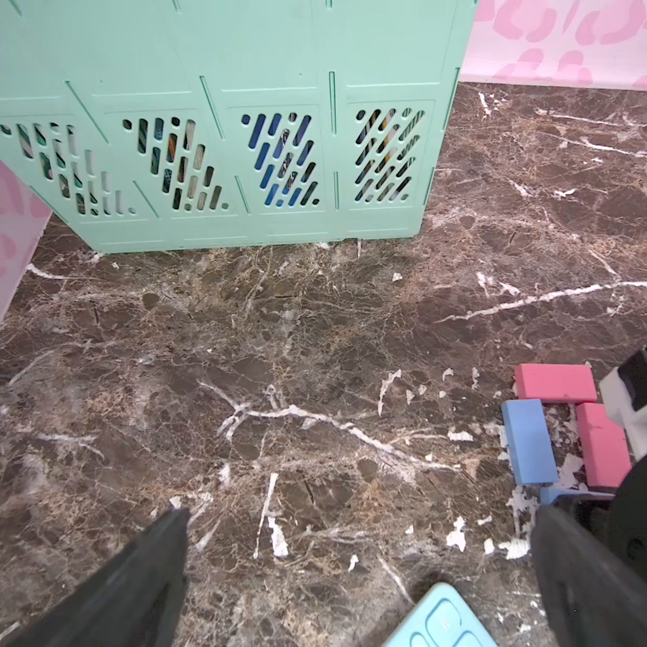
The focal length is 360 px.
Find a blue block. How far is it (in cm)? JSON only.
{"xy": [531, 454], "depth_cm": 28.2}
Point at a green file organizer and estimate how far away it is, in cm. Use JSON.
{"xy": [190, 122], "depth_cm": 25.3}
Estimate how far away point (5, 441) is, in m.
0.294
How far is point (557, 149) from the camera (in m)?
0.431
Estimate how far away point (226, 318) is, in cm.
33.9
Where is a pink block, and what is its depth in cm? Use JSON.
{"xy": [606, 456], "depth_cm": 28.2}
